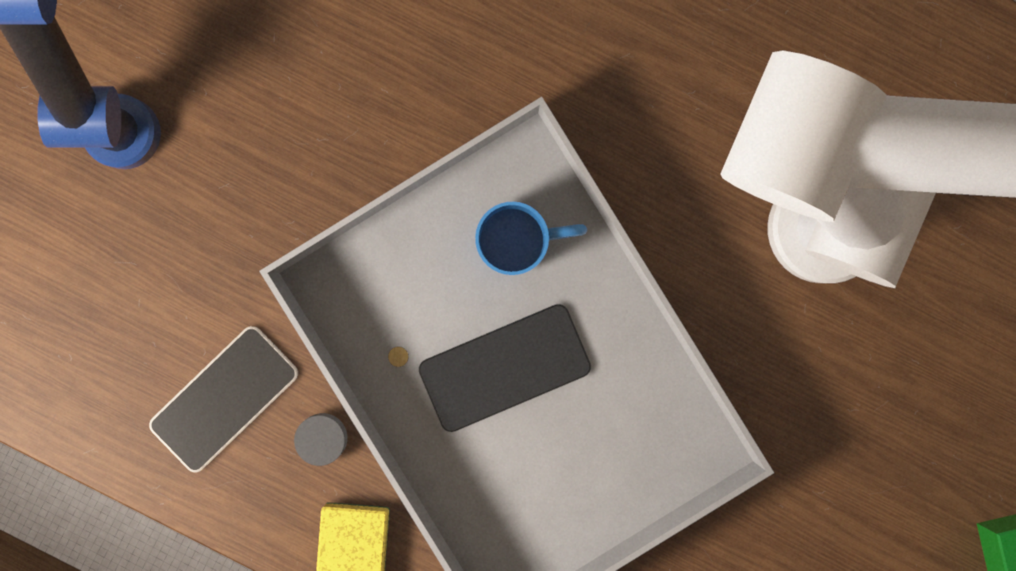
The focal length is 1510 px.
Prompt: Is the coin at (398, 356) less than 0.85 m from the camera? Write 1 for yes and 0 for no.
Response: 0

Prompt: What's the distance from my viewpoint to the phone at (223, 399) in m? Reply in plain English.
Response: The depth is 1.43 m.

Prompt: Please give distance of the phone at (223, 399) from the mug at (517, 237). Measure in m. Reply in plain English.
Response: Best guess: 0.32 m.

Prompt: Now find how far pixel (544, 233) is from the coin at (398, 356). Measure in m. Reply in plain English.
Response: Looks like 0.19 m.

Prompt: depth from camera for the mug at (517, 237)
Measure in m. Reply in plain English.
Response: The mug at (517, 237) sits about 1.43 m away.

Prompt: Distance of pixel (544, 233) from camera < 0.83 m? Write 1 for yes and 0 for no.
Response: 0

